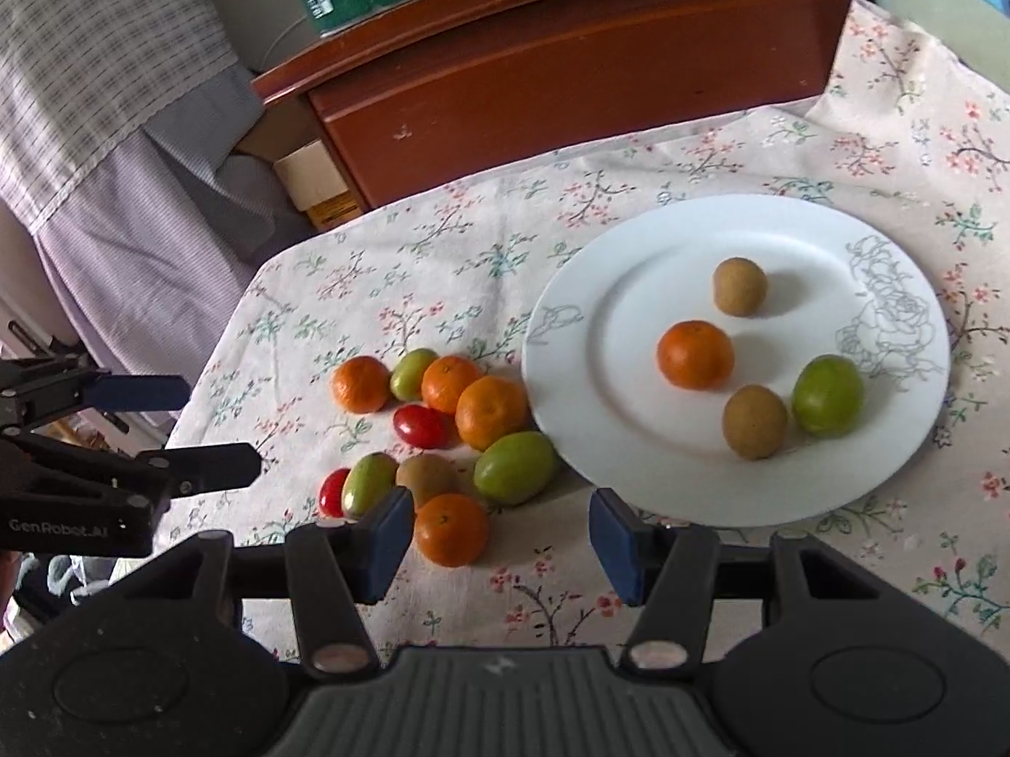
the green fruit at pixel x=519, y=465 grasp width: 0.034 metres
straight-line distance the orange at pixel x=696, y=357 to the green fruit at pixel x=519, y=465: 0.083 metres
